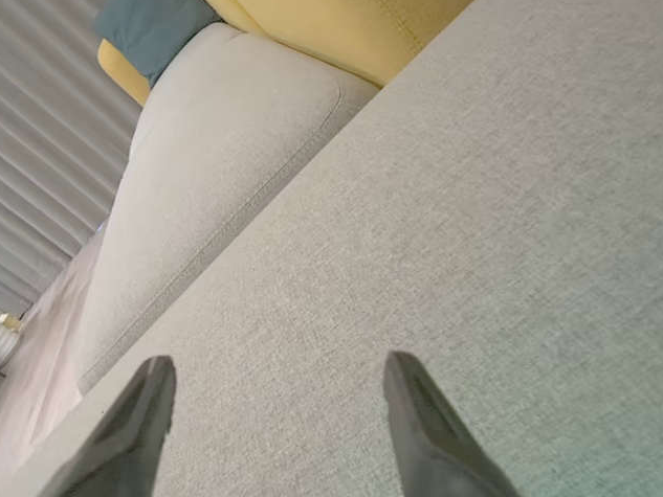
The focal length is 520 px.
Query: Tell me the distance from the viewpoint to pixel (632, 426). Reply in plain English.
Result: 5.2 inches, roughly.
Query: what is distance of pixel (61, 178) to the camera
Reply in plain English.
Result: The depth is 139.3 inches.
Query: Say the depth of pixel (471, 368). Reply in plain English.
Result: Close to 6.7 inches.
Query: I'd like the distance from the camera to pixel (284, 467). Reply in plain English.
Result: Looks like 7.6 inches.
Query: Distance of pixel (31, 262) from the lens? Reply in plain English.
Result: 145.0 inches from the camera.
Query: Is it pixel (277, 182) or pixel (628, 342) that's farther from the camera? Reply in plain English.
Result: pixel (277, 182)
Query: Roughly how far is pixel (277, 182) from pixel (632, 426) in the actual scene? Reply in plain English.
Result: roughly 19.5 inches
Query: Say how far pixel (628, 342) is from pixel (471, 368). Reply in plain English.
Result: About 1.8 inches, straight-line.
